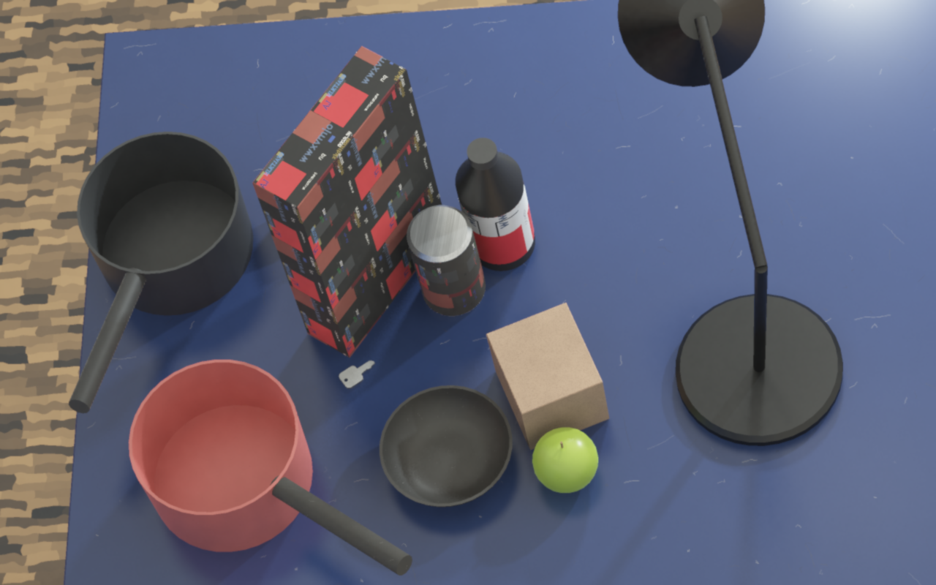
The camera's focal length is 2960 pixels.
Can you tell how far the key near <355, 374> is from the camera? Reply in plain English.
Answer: Looking through the camera, the key near <355, 374> is about 3.03 meters away.
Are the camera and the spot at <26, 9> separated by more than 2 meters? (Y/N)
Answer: Y.
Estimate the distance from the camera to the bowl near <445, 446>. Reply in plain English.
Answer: The estimated depth of the bowl near <445, 446> from the camera is 2.98 meters.
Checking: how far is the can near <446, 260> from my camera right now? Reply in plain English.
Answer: The can near <446, 260> lies at roughly 2.95 meters from the camera.
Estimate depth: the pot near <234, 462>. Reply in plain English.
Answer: The estimated depth of the pot near <234, 462> from the camera is 3.00 meters.
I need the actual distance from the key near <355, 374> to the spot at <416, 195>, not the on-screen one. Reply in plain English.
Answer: Between the key near <355, 374> and the spot at <416, 195>, the distance is 0.20 meters.
